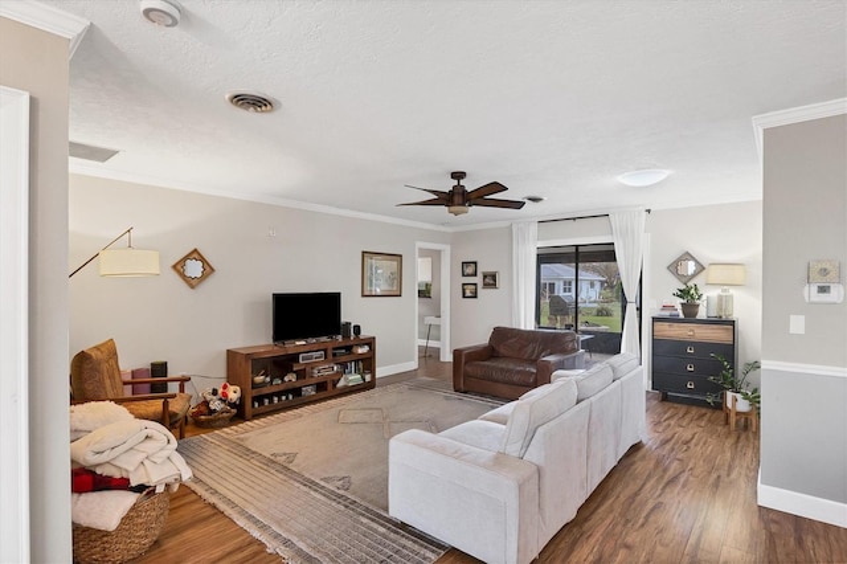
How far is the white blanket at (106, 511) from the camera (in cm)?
209.2
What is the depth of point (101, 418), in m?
2.420
